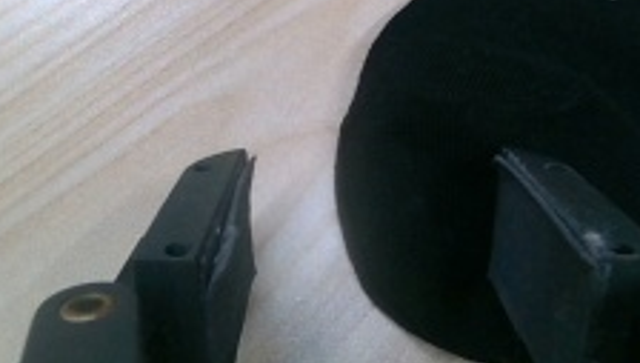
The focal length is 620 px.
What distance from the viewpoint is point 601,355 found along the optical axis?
0.233 feet

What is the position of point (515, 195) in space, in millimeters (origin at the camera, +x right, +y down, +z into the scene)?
(28, 2, 89)

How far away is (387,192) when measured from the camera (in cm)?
10.0

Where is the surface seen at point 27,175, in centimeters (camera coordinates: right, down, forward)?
(-5.8, -0.1, 12.3)

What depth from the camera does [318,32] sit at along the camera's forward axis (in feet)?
0.452

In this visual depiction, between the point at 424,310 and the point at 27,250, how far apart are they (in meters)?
0.074

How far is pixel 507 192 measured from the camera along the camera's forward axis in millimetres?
93

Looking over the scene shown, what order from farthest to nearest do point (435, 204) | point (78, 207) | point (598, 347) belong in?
point (78, 207)
point (435, 204)
point (598, 347)

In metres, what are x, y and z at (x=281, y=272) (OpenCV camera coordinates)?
(-0.007, 0.017, 0.115)

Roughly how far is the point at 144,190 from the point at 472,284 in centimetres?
6.5

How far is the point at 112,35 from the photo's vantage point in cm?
13.7

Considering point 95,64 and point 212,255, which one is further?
point 95,64

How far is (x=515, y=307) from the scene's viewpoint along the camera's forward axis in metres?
0.089

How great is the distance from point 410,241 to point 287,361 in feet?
0.104

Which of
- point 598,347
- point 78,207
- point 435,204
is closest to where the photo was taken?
point 598,347

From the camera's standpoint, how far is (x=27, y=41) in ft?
0.448

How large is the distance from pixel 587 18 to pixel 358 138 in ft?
0.171

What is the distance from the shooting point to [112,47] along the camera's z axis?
13.6cm

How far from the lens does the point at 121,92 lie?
5.17 inches

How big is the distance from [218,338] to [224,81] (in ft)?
0.230

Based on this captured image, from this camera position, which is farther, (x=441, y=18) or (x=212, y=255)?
(x=441, y=18)
